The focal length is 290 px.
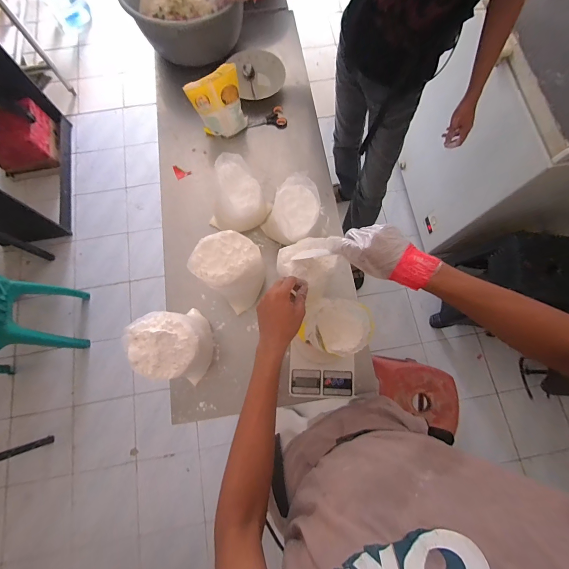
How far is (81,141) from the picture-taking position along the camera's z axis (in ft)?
6.001

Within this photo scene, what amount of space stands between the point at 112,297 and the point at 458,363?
191.1cm

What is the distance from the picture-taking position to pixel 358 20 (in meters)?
0.807

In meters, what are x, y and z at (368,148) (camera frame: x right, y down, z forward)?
(0.319, -0.516, 1.091)

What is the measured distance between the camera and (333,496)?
1.153 feet

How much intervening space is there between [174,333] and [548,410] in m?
1.803

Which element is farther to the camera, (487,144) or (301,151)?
(487,144)

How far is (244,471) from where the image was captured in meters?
0.393

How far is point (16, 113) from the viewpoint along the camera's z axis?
1528 millimetres

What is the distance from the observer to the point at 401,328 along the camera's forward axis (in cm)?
155.5

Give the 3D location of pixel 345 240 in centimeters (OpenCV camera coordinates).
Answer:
(10.6, -7.6, 50.0)

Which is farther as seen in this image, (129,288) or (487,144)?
(129,288)

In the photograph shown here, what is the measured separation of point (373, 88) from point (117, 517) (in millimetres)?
2021

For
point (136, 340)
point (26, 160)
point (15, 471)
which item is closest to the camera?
point (136, 340)

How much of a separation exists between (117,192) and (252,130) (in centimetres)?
132.1

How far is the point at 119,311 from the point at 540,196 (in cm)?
203.4

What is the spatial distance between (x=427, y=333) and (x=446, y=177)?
789 millimetres

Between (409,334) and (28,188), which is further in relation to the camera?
(28,188)

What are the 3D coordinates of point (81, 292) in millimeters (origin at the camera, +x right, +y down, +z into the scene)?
(-1116, 42, 1578)

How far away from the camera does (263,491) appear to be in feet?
1.294

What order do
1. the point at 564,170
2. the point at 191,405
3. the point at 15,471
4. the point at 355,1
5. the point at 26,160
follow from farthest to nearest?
the point at 26,160
the point at 15,471
the point at 564,170
the point at 355,1
the point at 191,405

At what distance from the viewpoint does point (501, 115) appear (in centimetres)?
100.8

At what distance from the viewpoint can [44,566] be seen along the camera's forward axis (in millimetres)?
1247
